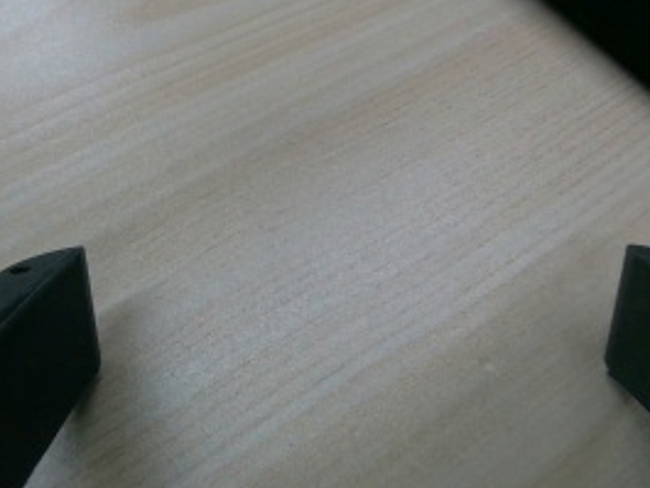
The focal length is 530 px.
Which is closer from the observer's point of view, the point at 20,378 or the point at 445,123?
the point at 20,378

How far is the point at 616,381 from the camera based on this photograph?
0.107m

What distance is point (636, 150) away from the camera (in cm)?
13.1

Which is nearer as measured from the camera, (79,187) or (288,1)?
(79,187)

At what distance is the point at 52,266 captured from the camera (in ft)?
0.250

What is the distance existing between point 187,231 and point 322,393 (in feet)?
0.148

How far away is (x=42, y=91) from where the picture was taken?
0.130 metres

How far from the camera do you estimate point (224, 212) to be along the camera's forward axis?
118 mm

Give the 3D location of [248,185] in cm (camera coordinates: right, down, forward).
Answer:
(-1.8, -1.4, 12.1)

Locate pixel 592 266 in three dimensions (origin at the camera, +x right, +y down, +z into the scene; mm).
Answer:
(58, 5, 117)

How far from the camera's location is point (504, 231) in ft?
0.393

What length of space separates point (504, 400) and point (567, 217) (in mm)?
46

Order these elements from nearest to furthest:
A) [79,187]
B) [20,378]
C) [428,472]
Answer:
[20,378] → [428,472] → [79,187]

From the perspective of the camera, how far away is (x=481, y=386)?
0.344 feet

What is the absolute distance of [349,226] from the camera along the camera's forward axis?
0.118 meters

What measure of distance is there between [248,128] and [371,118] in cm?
3.0

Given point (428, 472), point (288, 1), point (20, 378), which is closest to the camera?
point (20, 378)

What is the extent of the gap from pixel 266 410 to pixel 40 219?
0.065 metres

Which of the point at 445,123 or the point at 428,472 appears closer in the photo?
the point at 428,472

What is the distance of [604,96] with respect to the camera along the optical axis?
0.453 feet

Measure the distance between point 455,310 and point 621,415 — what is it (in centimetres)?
3.6

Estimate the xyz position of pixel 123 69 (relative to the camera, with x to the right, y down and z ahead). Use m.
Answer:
(-0.052, -0.045, 0.135)
